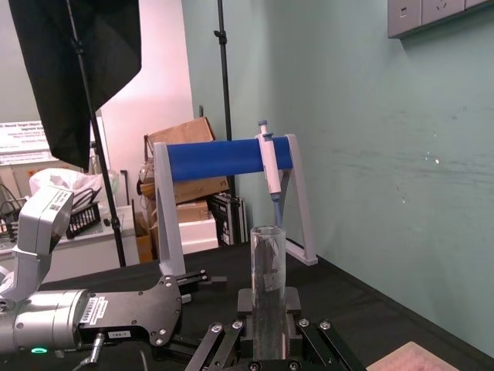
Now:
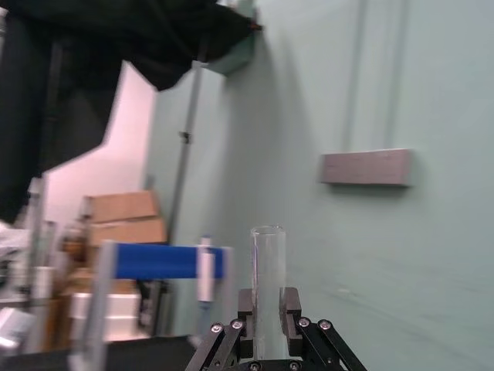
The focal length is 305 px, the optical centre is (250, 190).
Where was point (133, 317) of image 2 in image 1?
[213, 239]
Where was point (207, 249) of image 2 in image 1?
[267, 136]
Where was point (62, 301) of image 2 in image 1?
[152, 235]
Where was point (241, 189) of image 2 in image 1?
[294, 85]
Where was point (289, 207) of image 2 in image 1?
[354, 85]
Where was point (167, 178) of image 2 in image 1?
[216, 101]
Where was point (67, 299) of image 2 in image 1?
[155, 232]
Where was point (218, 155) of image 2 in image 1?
[261, 57]
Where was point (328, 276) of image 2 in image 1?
[414, 151]
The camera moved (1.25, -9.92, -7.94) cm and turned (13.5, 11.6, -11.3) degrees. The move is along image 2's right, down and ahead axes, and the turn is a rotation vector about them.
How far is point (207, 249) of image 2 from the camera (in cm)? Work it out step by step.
In image 1: (267, 136)
Lens distortion: small
With the camera's turn undone = (267, 136) rotated by (-13.5, -11.6, 11.3) degrees = (208, 206)
Disparity in y = 206 - 249 = -43 px
Pixels from centre = 206 - 190 = 16 px
Depth = (focal length × move down - pixels from centre × move ahead) / disparity = (305 × (-9.92) - 16 × (-7.94)) / (-43) = (-3025.6 - (-127.04)) / (-43) = -2898.56 / (-43) = 67.4 cm
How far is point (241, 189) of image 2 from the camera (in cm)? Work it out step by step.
In image 1: (294, 85)
Lens distortion: small
With the camera's turn undone = (294, 85) rotated by (-13.5, -11.6, 11.3) degrees = (243, 165)
Disparity in y = 165 - 189 = -24 px
Pixels from centre = 165 - 190 = -25 px
Depth = (focal length × move down - pixels from centre × move ahead) / disparity = (305 × (-9.92) - (-25) × (-7.94)) / (-24) = (-3025.6 - 198.5) / (-24) = -3224.1 / (-24) = 134.3 cm
